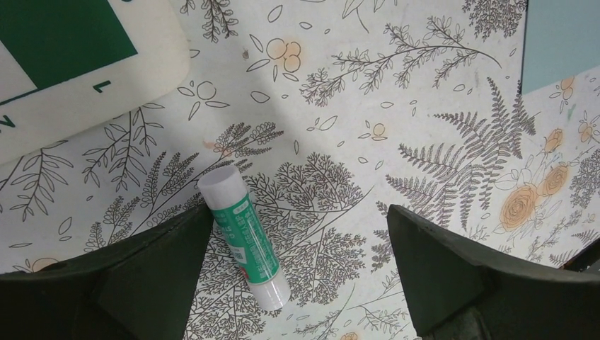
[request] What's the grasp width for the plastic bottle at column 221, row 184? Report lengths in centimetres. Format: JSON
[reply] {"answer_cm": 1.8}
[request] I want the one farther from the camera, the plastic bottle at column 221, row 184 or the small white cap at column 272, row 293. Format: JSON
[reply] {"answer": "small white cap"}
